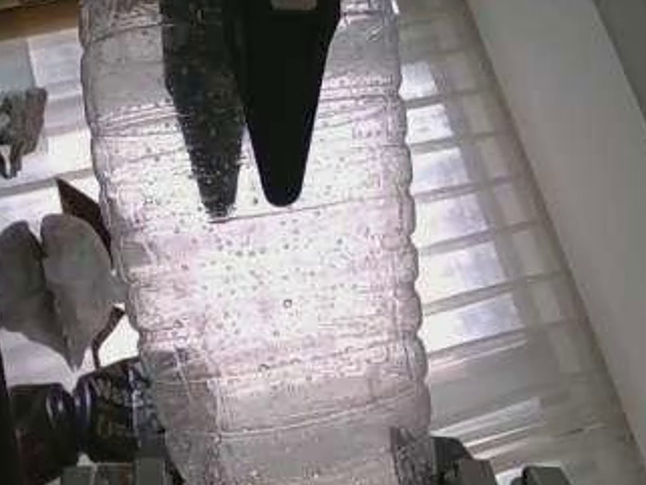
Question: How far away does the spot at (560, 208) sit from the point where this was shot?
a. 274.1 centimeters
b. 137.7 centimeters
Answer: a

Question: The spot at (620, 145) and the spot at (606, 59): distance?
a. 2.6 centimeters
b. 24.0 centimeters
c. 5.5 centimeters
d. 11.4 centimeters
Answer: b

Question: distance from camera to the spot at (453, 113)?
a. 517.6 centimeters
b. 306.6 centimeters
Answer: b

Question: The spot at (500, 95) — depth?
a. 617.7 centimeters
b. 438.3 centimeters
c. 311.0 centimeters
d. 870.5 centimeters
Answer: c

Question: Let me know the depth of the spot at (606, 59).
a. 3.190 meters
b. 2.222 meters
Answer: b

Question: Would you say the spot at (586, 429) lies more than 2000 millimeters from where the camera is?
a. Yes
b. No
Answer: a

